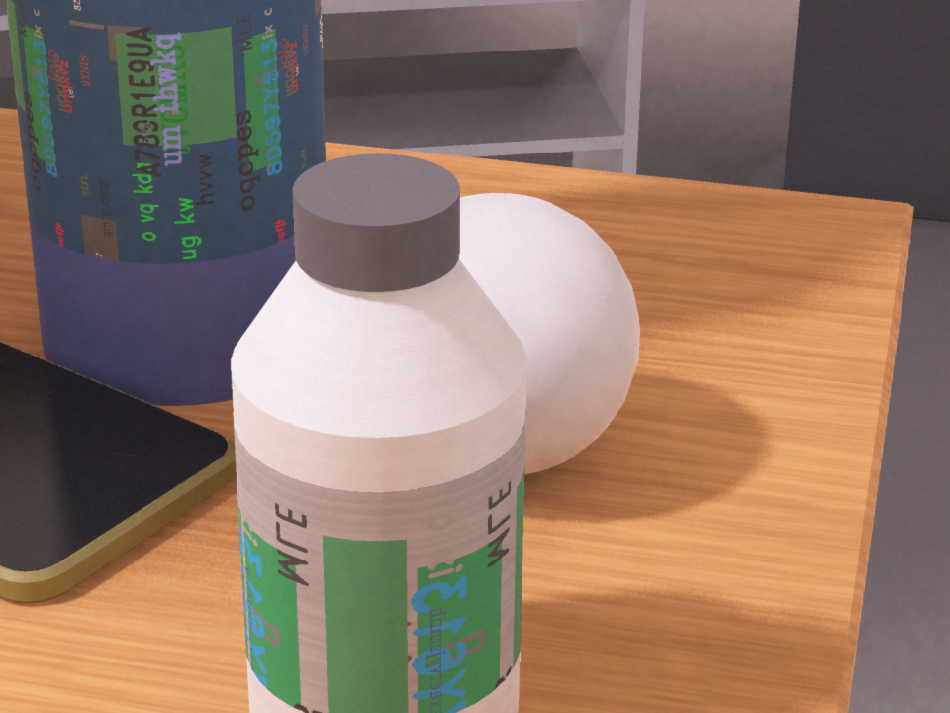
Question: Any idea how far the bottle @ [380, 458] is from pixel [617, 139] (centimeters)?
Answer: approx. 151.0 cm

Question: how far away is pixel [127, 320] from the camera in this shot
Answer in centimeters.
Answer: approx. 53.7 cm

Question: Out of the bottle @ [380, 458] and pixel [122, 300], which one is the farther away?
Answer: pixel [122, 300]

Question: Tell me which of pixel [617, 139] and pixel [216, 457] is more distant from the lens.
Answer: pixel [617, 139]

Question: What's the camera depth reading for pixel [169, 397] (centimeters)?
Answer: approx. 54.6 cm

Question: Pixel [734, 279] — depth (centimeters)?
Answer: approx. 60.9 cm

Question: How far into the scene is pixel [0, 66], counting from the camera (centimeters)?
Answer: approx. 238.1 cm

